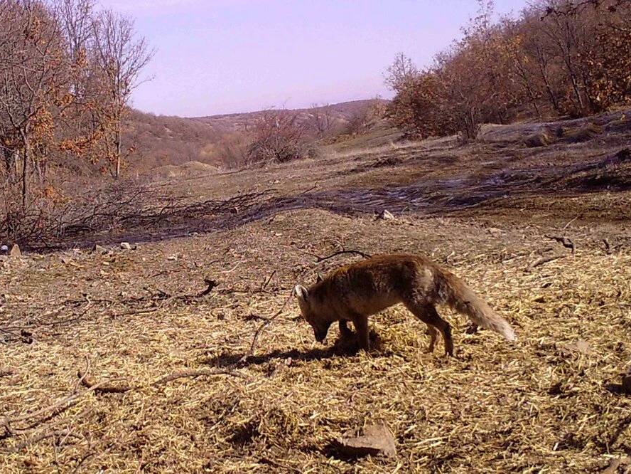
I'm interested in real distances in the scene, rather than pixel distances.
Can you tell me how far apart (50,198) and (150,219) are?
247 cm

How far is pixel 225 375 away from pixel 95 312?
316cm

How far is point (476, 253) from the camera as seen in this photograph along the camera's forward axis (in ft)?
28.4

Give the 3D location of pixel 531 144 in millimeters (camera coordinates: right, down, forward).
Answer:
(7301, -3139, 22899)

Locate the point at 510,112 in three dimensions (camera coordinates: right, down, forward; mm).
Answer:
(12711, -8127, 44085)

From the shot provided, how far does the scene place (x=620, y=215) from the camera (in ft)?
36.3

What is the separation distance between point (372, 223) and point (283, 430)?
7351 mm

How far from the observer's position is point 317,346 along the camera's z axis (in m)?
6.45

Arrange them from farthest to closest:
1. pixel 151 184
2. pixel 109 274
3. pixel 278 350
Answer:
pixel 151 184
pixel 109 274
pixel 278 350

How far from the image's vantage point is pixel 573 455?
3984 mm

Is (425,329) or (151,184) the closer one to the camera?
(425,329)

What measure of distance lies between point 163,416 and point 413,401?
1870mm

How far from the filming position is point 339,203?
53.5 feet

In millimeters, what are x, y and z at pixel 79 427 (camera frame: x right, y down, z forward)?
(-1750, 1408, 5021)

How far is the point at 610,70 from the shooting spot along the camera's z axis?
14.3 metres

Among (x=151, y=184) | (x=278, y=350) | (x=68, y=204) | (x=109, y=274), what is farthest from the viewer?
(x=151, y=184)

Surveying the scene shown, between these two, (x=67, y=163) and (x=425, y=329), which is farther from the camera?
(x=67, y=163)

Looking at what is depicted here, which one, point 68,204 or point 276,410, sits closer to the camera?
point 276,410

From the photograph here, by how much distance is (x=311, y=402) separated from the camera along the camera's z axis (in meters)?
5.04

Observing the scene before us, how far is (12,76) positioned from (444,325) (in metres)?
17.0

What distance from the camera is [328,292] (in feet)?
21.0

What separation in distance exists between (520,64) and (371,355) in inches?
1576

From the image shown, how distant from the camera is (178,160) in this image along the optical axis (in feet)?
247
